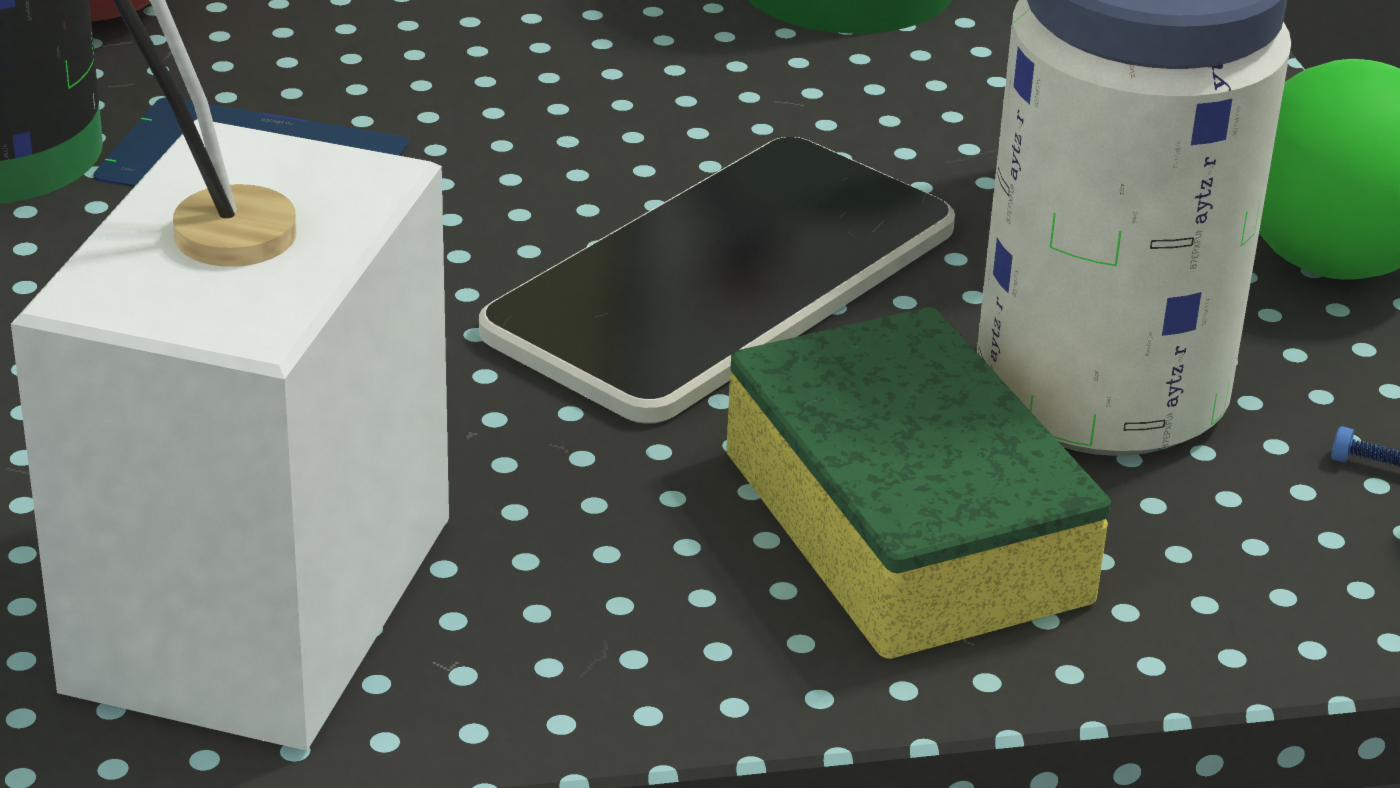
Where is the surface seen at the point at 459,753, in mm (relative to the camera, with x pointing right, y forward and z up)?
(-57, 680, -85)

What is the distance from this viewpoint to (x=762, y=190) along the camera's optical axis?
88.0 centimetres

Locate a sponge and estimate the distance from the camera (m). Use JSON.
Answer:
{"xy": [915, 481], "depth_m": 0.717}

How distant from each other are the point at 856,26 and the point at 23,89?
28.7 cm

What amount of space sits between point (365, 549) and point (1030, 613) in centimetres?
16.8

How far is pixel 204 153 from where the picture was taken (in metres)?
0.646

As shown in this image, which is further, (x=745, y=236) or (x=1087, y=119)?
(x=745, y=236)

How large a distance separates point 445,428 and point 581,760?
0.334ft

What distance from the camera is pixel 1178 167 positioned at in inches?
28.67

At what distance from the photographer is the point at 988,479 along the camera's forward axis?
71.9 cm

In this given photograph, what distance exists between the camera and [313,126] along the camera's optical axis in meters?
0.918

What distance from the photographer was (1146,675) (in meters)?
0.712

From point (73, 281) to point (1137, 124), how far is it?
26.6 cm

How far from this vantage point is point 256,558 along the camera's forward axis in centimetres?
64.6

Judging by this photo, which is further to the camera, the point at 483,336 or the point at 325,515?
the point at 483,336

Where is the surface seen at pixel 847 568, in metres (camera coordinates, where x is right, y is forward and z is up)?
(0.037, 0.718, -0.044)

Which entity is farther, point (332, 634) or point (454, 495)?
point (454, 495)

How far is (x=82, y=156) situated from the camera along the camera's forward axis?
0.887 m

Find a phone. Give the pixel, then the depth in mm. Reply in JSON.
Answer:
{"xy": [714, 277], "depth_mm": 839}
